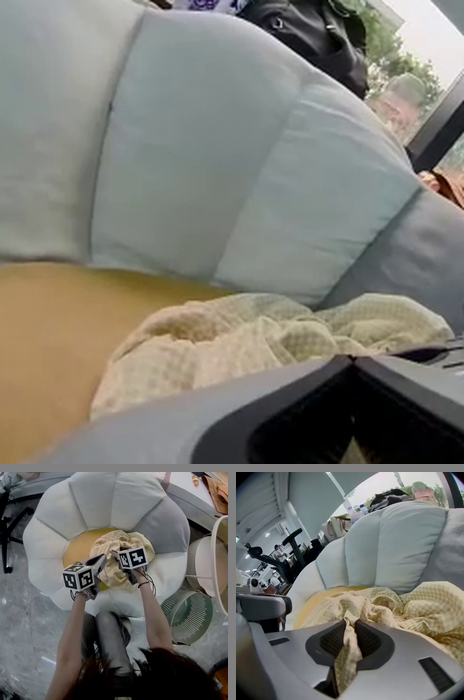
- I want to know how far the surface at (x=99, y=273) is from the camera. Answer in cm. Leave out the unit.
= 27.8
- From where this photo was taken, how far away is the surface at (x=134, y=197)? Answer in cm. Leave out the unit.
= 30.8
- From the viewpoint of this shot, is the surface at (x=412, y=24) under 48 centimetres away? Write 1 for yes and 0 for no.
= 0
